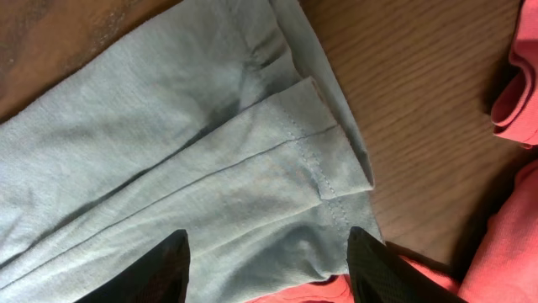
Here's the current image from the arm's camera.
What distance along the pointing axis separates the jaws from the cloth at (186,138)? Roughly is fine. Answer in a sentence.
The gripper's remaining advance to be level with the cloth at (186,138) is 6 cm.
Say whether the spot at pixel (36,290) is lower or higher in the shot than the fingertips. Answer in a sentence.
The spot at pixel (36,290) is lower in the shot.
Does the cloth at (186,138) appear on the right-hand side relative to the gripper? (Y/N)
N
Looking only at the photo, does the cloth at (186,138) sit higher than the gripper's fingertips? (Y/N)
Y.
